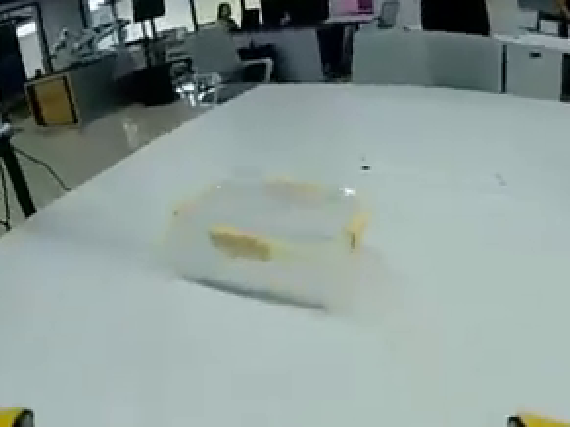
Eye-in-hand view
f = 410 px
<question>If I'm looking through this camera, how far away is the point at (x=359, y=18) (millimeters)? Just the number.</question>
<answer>2841</answer>
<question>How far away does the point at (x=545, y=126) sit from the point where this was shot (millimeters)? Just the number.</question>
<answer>744</answer>
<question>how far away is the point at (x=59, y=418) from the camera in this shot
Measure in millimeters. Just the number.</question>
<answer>270</answer>
